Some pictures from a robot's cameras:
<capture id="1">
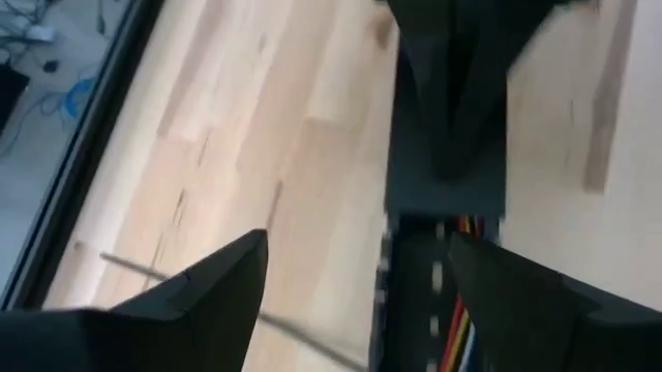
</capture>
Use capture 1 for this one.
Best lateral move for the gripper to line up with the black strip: left.
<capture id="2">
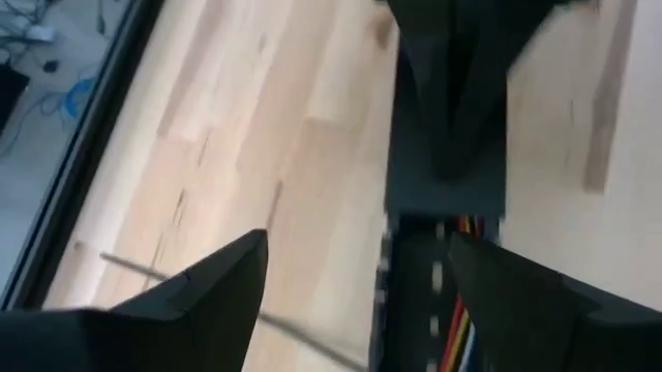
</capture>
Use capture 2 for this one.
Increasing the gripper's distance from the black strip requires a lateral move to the right.
